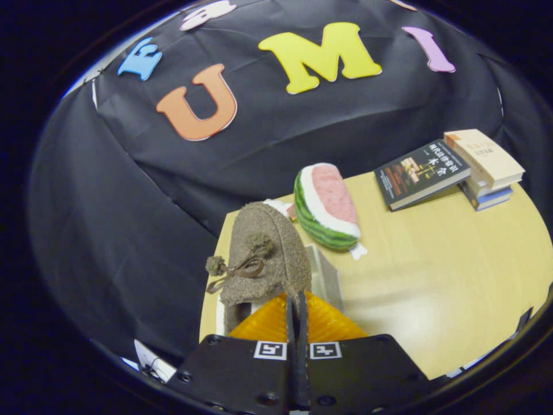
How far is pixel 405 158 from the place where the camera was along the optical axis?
17.89 inches

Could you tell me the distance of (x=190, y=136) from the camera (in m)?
0.66

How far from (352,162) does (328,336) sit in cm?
73.1

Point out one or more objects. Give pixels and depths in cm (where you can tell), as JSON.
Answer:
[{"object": "dark book", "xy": [420, 173], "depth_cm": 38.4}, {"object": "table", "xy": [448, 276], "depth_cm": 23.2}, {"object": "little pom-pom bow", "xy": [241, 266]}, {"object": "watermelon-slice toy", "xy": [328, 208], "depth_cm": 40.8}]

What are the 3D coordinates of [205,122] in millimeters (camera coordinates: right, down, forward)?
(-292, -377, 618)

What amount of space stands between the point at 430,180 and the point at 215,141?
752 mm

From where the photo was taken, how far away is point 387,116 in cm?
51.3

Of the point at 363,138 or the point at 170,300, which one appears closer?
the point at 363,138

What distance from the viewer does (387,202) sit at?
43.1 centimetres

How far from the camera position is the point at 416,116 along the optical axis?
47.9 centimetres

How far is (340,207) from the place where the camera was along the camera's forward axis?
40.7 cm

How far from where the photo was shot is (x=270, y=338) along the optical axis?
7.4 cm

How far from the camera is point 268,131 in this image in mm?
635

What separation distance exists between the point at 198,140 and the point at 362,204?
0.68 metres

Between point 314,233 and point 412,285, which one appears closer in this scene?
point 412,285

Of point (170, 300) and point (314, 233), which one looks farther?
point (170, 300)

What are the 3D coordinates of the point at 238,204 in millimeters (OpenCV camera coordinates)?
(-190, -18, 906)

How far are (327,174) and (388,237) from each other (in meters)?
0.25
